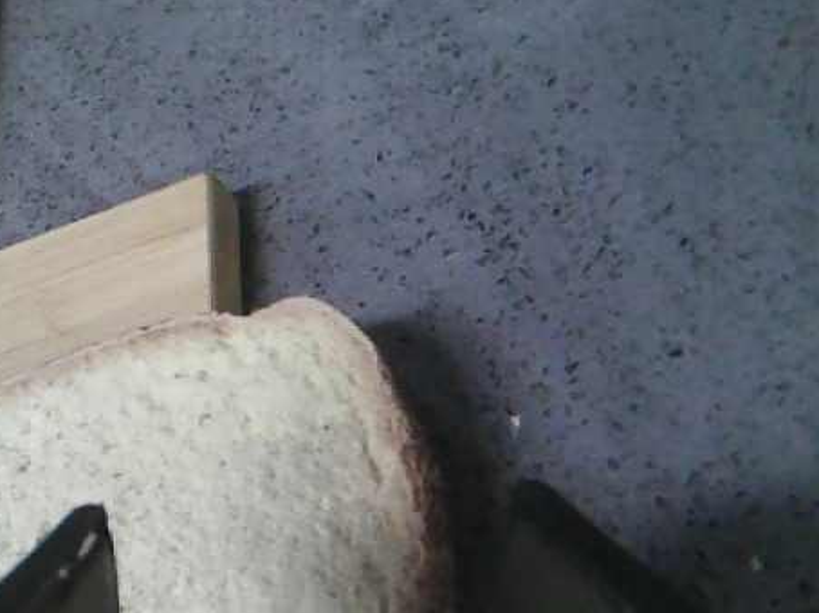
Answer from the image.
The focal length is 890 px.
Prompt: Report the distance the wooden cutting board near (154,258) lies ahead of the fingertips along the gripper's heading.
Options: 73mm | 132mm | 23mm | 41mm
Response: 132mm

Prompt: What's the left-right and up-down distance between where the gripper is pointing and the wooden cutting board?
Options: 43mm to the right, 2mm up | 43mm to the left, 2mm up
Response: 43mm to the left, 2mm up

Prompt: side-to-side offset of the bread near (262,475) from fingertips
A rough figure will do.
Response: 11mm to the left

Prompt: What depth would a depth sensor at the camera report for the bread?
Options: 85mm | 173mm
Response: 173mm

